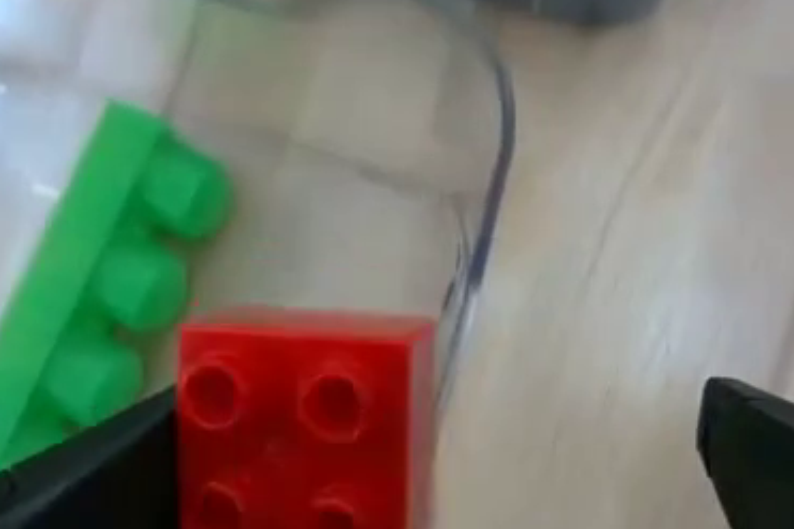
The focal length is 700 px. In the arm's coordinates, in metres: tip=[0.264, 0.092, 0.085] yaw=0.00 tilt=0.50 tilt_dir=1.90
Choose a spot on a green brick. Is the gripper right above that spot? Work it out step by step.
Green brick: at (84, 292)
Where the gripper would land: (457, 408)
Error right in the picture ~ -0.112 m
Error up in the picture ~ 0.028 m
Picture right, in the arm's axes = (cos(yaw), sin(yaw)) = (cos(0.00), sin(0.00)) = (1.000, 0.000)
Picture up, in the arm's axes = (-sin(yaw), cos(yaw)) = (0.000, 1.000)
Move = error right * picture right + error up * picture up = -0.112 * (1.000, 0.000) + 0.028 * (0.000, 1.000) = (-0.112, 0.028) m
Target = tip + move = (0.264, 0.092) + (-0.112, 0.028) = (0.152, 0.120) m
Distance to move = sqrt((-0.112)**2 + 0.028**2) = 0.115 m
Lined up (within 0.02 m)? 0.115 >= 0.02, so no
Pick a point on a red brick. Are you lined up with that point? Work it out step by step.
Red brick: at (304, 444)
Where the gripper would land: (457, 408)
Error right in the picture ~ -0.017 m
Error up in the picture ~ -0.004 m
Picture right, in the arm's axes = (cos(yaw), sin(yaw)) = (cos(0.00), sin(0.00)) = (1.000, 0.000)
Picture up, in the arm's axes = (-sin(yaw), cos(yaw)) = (0.000, 1.000)
Move = error right * picture right + error up * picture up = -0.017 * (1.000, 0.000) + (-0.004) * (0.000, 1.000) = (-0.017, -0.004) m
Target = tip + move = (0.264, 0.092) + (-0.017, -0.004) = (0.247, 0.088) m
Distance to move = sqrt((-0.017)**2 + (-0.004)**2) = 0.017 m
Lined up (within 0.02 m)? 0.017 < 0.02, so yes
